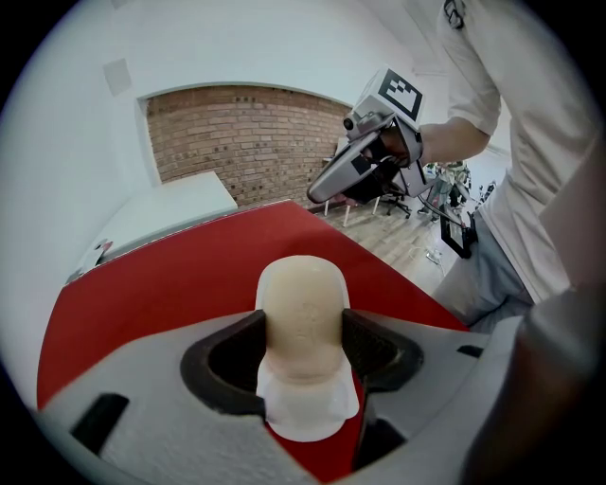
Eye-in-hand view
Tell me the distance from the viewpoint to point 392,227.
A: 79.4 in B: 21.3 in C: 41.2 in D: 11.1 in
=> A
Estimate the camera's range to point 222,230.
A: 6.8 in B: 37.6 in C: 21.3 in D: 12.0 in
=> D
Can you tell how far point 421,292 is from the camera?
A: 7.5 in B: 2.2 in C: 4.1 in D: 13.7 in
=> A
